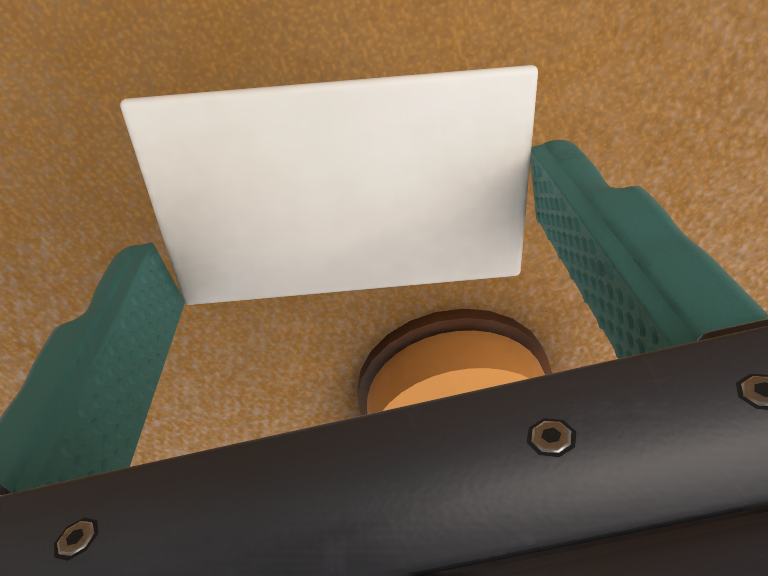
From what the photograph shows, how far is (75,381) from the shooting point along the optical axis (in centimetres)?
10.9

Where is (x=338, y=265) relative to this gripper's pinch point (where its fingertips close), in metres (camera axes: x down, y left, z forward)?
(0.009, 0.002, 0.002)

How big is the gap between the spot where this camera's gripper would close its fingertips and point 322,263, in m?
0.011

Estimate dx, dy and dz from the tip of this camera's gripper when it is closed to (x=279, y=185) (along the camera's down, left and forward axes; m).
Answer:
(-0.009, 0.015, -0.012)

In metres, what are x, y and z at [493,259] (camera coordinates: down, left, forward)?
(-0.007, -0.029, 0.156)

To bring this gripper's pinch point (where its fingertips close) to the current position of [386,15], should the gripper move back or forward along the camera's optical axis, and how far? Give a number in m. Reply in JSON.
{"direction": "forward", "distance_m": 0.076}

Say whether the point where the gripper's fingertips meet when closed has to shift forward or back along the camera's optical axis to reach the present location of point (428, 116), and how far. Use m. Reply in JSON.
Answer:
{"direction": "back", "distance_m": 0.019}

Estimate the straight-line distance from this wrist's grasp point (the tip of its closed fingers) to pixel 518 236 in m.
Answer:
0.044

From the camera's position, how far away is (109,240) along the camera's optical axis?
0.900 ft

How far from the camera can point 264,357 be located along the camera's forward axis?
0.321 meters

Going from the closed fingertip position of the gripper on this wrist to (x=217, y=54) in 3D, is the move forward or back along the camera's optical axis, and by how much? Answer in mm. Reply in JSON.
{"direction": "forward", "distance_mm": 80}

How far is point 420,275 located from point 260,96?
2.36 inches

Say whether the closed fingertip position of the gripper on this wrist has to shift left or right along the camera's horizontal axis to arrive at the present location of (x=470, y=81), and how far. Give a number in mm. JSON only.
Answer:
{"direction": "right", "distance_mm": 28}

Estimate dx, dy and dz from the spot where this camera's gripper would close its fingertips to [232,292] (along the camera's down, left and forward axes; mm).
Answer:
(16, 30, 5)

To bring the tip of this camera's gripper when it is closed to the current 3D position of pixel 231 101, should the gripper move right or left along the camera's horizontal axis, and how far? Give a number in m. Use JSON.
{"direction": "left", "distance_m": 0.023}

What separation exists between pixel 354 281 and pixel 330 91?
5.0cm

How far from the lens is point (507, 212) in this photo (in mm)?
148

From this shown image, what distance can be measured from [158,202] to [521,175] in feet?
0.281

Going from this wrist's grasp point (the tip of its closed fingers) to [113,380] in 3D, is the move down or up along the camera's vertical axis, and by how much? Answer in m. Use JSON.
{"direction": "down", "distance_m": 0.033}

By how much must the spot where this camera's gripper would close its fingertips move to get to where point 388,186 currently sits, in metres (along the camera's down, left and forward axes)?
(-0.009, -0.010, -0.010)
